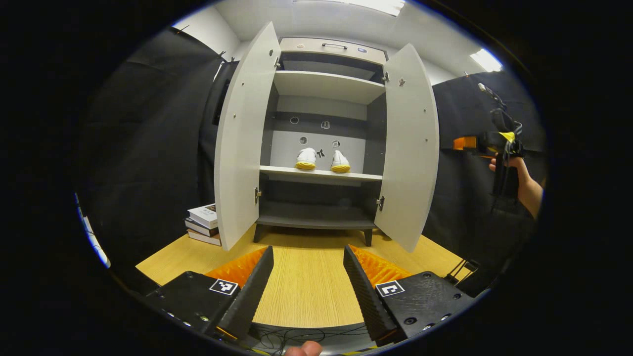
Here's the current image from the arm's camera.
The estimated depth of the point at (207, 221) from the camera is 46.4 cm.
Between the point at (429, 83) and the point at (269, 242), the one closer to the camera is the point at (429, 83).
Of the point at (427, 153) and the point at (214, 225), the lower depth value goes to the point at (427, 153).
The depth at the point at (245, 179) is 41.2 cm.
Measured in 3D, the distance from the point at (427, 153) to the point at (269, 242) is 64.6 cm.
The point at (225, 173) appears at a camera distance of 28.9 cm.
